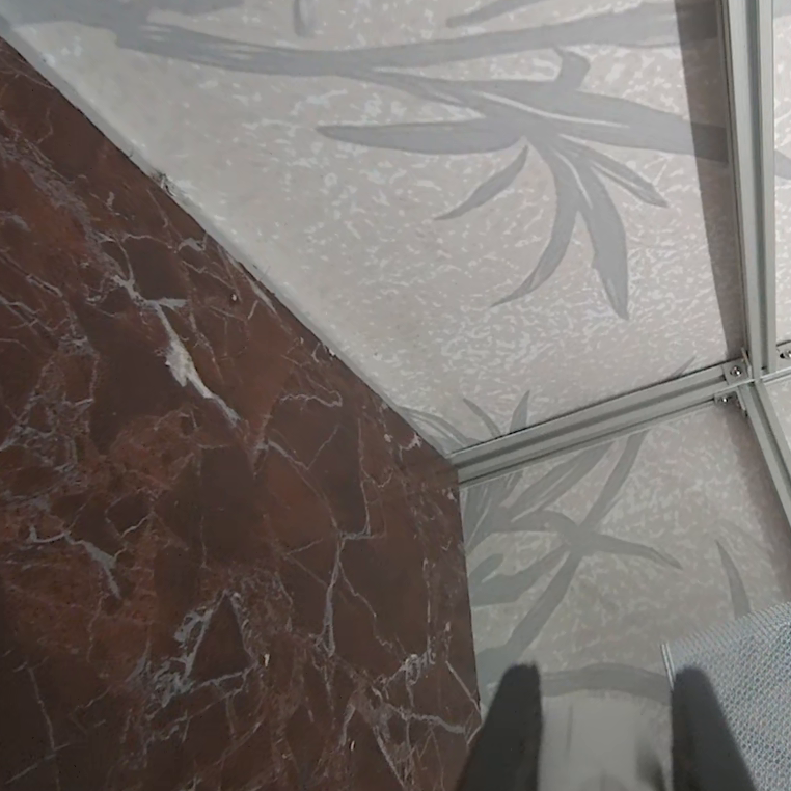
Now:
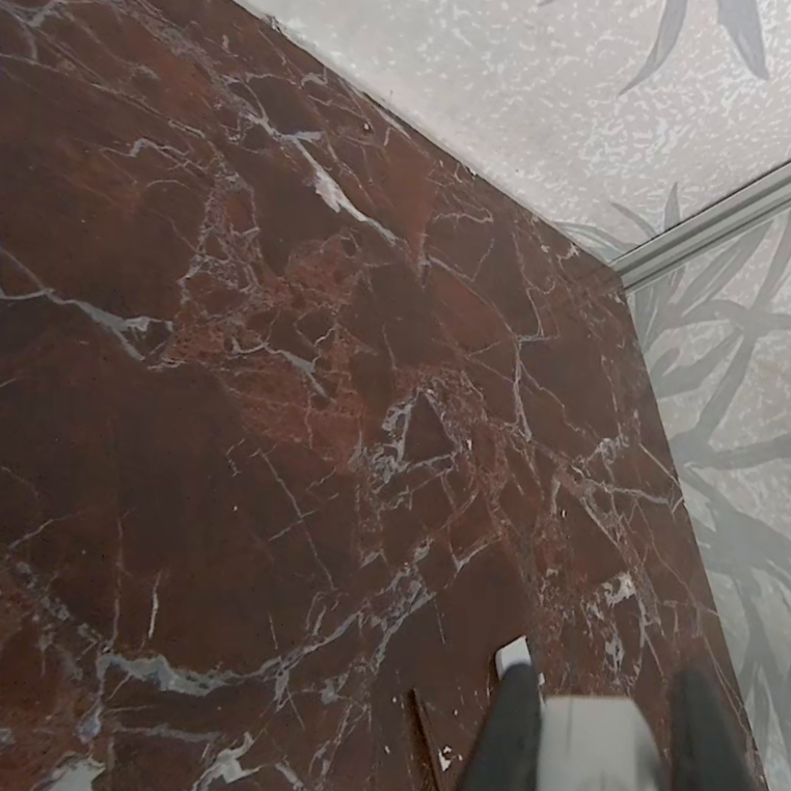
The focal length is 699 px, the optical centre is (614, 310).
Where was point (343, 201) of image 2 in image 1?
[191, 375]
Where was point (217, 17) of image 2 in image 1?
[108, 173]
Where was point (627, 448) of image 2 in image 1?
[432, 666]
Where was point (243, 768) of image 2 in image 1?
out of view
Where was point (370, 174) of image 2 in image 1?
[226, 348]
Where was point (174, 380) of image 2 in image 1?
out of view
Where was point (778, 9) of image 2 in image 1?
[644, 267]
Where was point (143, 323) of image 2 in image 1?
out of view
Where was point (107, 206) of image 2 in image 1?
out of view
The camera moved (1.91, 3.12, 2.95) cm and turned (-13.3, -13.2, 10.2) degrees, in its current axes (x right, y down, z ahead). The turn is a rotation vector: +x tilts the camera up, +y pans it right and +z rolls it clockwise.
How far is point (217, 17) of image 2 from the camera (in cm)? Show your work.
Same point in image 1: (108, 173)
Lens distortion: small, but non-square pixels can throw off triangulation
Depth ≈ 39.3 cm
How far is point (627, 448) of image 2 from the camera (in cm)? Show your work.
Same point in image 1: (432, 666)
Lens distortion: small, but non-square pixels can throw off triangulation
Depth ≈ 64.9 cm
